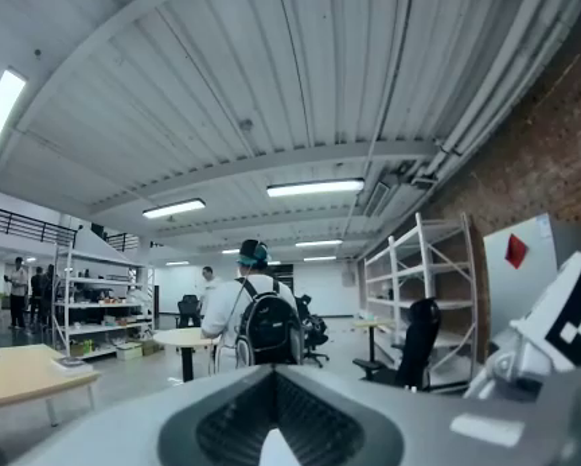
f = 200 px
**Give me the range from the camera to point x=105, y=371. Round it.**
Approximately 1.7 m.

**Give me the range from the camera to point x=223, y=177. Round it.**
Approximately 2.3 m.

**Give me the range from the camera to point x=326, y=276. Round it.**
Approximately 4.7 m.

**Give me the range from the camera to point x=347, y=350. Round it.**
Approximately 3.4 m.

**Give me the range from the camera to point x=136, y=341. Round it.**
Approximately 2.7 m.

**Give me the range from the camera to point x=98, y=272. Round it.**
Approximately 2.7 m.

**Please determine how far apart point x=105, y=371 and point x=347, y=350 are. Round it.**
Approximately 4.0 m.

